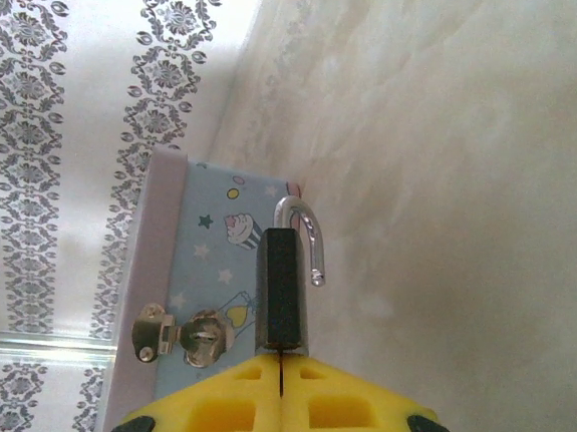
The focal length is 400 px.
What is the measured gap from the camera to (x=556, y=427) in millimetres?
73

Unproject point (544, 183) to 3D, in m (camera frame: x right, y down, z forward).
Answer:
(0.055, -0.007, 0.085)

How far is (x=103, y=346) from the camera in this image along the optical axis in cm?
74.1

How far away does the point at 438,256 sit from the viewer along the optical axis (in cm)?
10.9

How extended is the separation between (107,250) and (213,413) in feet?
1.89

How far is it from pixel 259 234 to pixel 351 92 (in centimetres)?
7.4

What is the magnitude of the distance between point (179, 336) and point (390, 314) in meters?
0.08

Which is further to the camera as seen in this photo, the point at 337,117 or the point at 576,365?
the point at 337,117

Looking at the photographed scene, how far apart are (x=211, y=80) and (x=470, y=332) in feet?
1.31

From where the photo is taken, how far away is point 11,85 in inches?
15.86

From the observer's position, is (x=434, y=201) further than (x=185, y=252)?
No

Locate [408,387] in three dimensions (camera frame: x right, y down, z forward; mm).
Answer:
(33, 48, 109)

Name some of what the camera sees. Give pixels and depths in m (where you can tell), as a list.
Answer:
- padlock [282,287]: 0.093 m
- pale-blue tin [221,252]: 0.162 m
- metal latch [171,337]: 0.147 m
- silver shackle [305,237]

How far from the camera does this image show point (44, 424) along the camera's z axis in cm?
63.7

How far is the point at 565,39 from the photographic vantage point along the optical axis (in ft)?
0.29

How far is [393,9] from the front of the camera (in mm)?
155

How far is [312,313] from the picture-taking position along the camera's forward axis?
16.8 cm

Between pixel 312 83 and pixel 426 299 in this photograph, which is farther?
pixel 312 83
